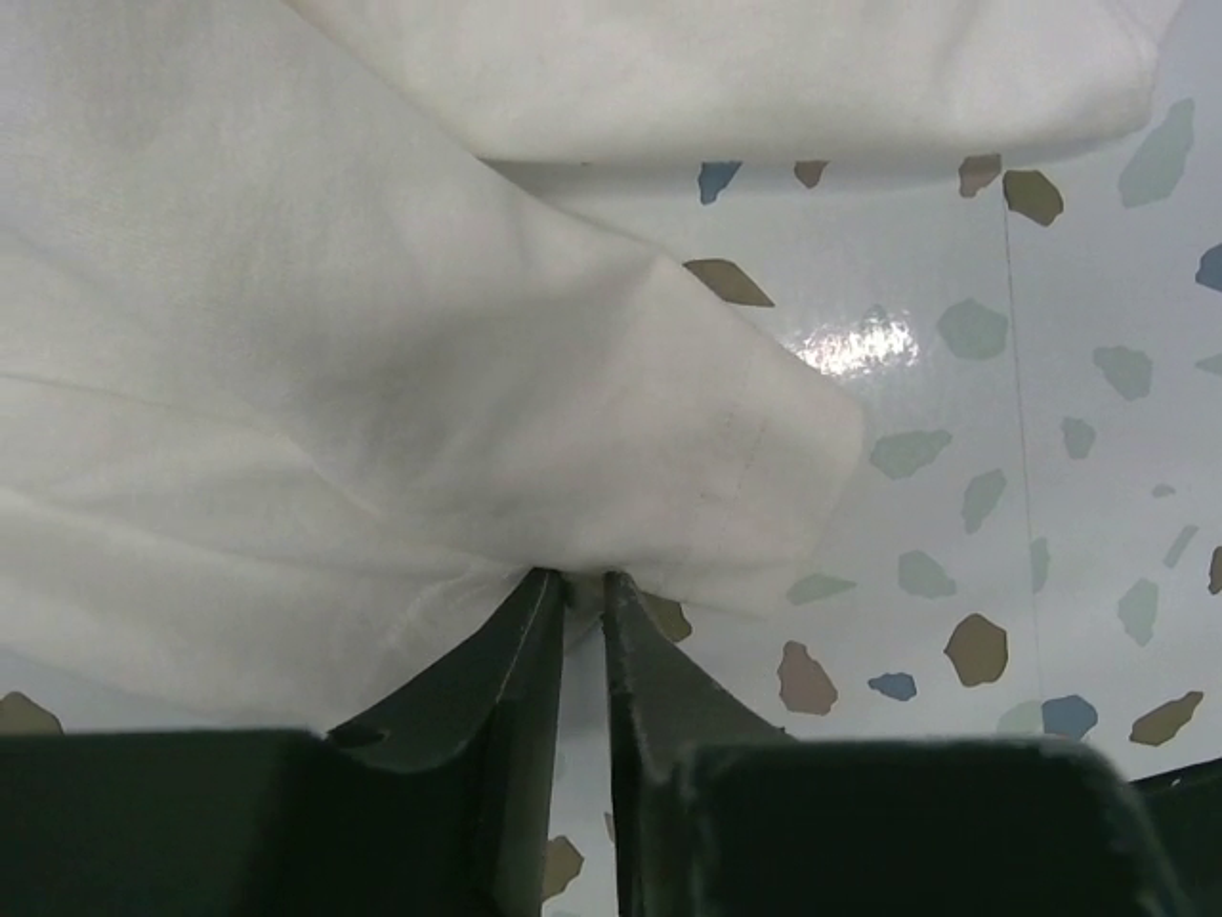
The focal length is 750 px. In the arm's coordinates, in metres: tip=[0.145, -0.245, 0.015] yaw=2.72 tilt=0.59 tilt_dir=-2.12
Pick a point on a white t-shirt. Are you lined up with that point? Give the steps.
White t-shirt: pixel (382, 344)
Where the gripper would land: (581, 585)
Error right in the picture ≈ -0.031 m
Error up in the picture ≈ 0.051 m
Picture right, in the arm's axes = (cos(yaw), sin(yaw)) = (cos(2.72), sin(2.72)) = (-0.912, 0.409)
Picture up, in the arm's axes = (-sin(yaw), cos(yaw)) = (-0.409, -0.912)
Move = error right * picture right + error up * picture up = -0.031 * (-0.912, 0.409) + 0.051 * (-0.409, -0.912) = (0.007, -0.059) m
New position = tip + move = (0.145, -0.245) + (0.007, -0.059) = (0.152, -0.304) m
Distance to move = sqrt(0.007^2 + (-0.059)^2) = 0.059 m
Lined up (within 0.02 m)? 0.059 >= 0.02, so no
